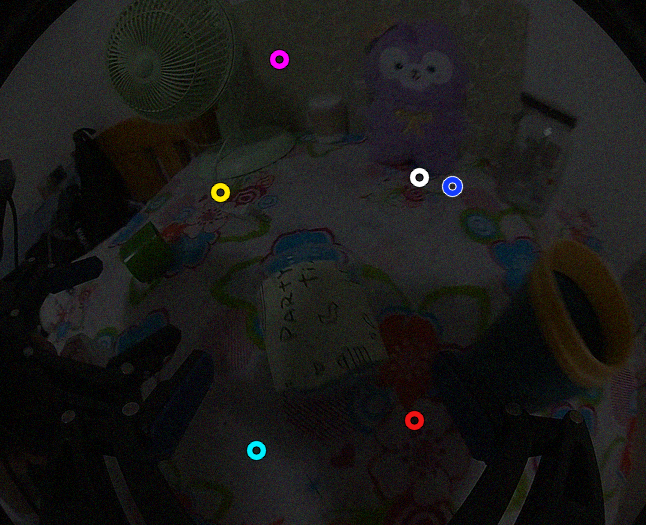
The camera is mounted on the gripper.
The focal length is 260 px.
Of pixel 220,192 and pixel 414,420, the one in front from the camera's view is pixel 414,420.
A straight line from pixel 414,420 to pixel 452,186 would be 26.6cm long.
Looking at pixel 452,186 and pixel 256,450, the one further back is pixel 452,186.
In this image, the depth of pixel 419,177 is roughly 30.1cm.
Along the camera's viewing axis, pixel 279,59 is 34.0cm out.
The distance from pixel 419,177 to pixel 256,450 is 32.8cm.
